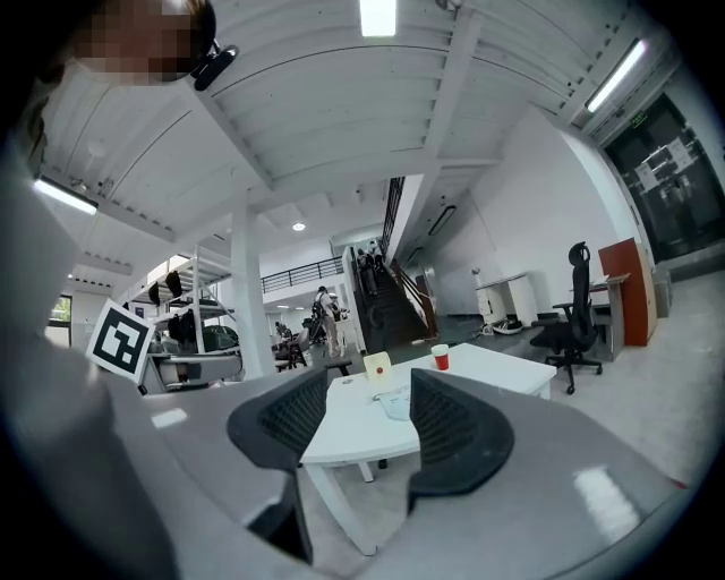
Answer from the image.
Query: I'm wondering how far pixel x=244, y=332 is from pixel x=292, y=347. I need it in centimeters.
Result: 57.2 cm
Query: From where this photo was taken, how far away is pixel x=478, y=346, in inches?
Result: 77.7 in
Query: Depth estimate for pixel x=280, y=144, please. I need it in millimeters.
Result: 1339 mm
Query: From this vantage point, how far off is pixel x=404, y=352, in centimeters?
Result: 274.0 cm
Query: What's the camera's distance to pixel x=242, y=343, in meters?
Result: 1.433 m
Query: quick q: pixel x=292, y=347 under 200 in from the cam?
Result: yes
